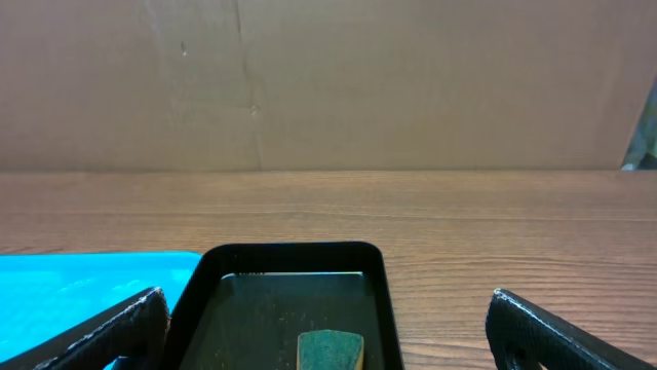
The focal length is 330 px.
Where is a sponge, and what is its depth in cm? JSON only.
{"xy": [330, 350], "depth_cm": 25.8}
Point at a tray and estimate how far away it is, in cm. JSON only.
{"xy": [270, 292], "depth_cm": 35.3}
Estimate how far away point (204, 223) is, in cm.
48.8
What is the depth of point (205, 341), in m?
0.30
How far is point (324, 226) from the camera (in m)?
0.47
